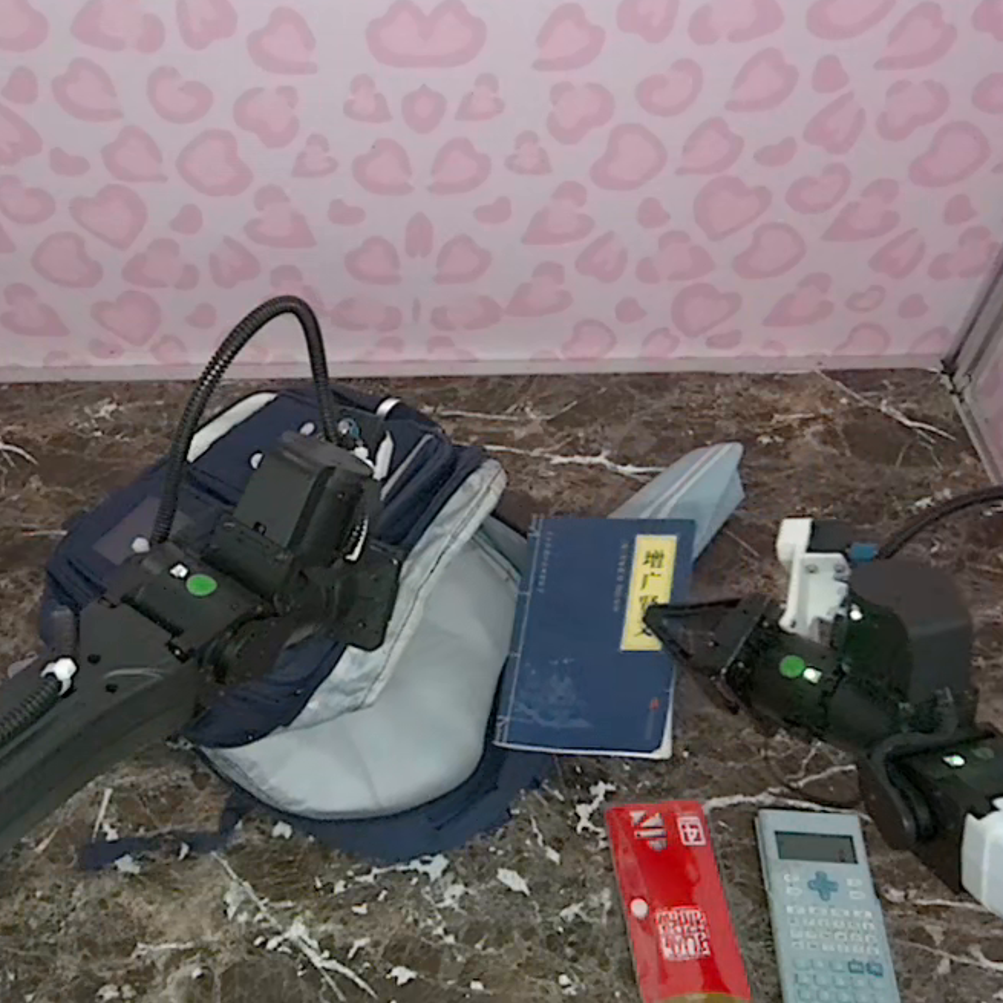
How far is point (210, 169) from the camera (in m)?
1.081
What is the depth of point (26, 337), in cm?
123.2
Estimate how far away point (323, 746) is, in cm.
93.0
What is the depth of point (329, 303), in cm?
120.4
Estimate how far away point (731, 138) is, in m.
1.063
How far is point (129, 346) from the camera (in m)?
1.257
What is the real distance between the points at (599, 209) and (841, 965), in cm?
68.7
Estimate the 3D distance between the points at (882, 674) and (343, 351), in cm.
71.9
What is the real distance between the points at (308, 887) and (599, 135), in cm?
70.5
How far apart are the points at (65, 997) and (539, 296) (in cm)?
78.6
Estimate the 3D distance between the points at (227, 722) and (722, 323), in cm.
68.8
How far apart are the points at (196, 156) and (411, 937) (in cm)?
70.2
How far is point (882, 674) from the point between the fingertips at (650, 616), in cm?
19.8
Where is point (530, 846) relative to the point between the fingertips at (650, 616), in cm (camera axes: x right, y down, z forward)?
-7.8, 18.9, 6.4
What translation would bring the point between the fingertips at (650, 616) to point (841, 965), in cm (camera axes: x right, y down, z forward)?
13.5, 25.1, -1.1
